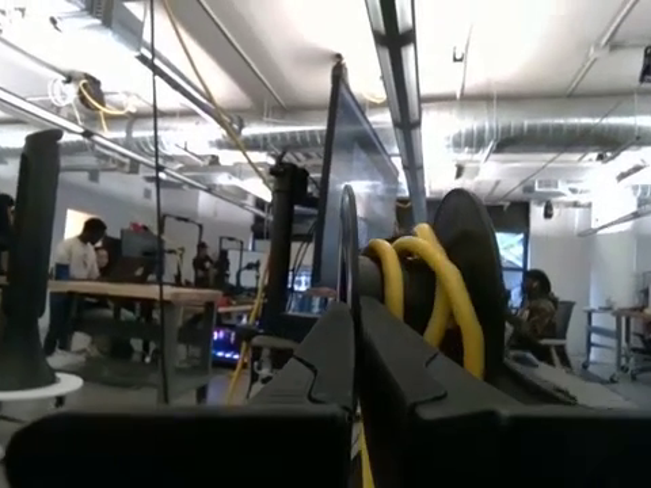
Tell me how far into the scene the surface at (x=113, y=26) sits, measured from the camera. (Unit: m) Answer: 2.93 metres
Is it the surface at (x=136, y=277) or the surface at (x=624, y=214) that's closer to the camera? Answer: the surface at (x=136, y=277)
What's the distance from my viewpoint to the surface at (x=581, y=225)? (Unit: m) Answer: 5.44 metres
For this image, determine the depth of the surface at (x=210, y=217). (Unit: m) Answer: 5.05 metres
